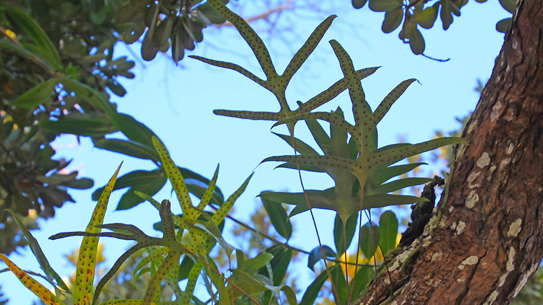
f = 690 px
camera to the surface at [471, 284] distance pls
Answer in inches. About 40.7 inches
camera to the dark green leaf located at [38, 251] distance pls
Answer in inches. About 38.6 inches
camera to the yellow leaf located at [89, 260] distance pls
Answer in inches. About 39.2 inches
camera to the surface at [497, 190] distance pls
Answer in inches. About 41.4 inches
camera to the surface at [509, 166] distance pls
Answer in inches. About 41.4 inches
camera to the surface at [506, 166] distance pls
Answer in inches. About 41.4 inches
